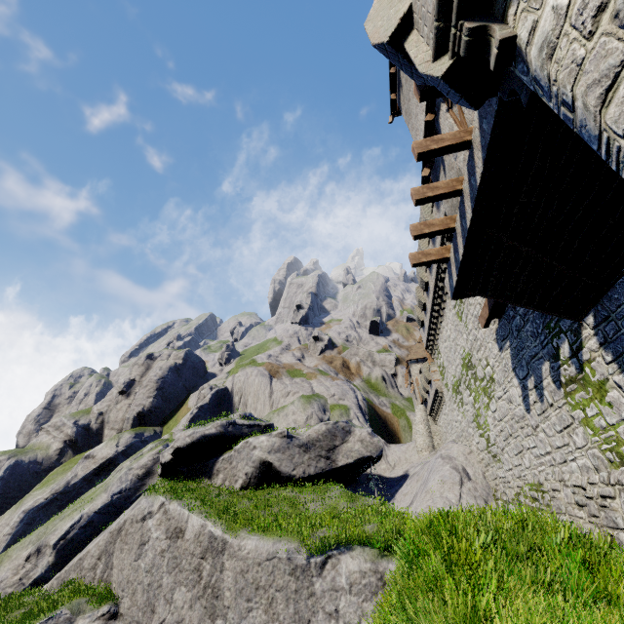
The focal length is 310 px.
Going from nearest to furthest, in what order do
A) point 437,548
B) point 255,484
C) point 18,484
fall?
point 437,548, point 255,484, point 18,484

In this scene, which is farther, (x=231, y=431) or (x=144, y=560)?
(x=231, y=431)

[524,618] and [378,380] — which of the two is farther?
[378,380]

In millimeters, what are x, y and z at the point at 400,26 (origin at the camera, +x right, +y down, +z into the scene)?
(1558, -5034, 5508)

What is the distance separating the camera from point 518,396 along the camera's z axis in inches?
531

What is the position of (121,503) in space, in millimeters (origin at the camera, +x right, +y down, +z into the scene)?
(-19817, 19919, 32438)

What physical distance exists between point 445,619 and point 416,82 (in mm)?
9646

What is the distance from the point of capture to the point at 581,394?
30.3ft

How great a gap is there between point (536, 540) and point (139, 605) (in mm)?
22530

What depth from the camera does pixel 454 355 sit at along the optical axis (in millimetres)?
22656

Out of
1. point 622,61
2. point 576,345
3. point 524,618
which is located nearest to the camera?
point 622,61

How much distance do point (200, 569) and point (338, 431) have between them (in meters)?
15.0

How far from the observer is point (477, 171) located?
8117mm

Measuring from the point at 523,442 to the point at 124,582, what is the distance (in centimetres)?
2516

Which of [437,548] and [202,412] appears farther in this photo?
[202,412]

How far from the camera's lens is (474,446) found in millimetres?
21828

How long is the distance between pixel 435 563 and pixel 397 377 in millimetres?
62173

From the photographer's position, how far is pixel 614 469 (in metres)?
8.41

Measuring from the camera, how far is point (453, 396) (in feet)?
82.7

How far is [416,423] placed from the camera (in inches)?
1462

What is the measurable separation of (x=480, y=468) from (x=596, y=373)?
52.0ft

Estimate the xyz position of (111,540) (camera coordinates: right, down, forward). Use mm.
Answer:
(-14550, 16603, 22656)

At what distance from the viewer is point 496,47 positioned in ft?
11.7
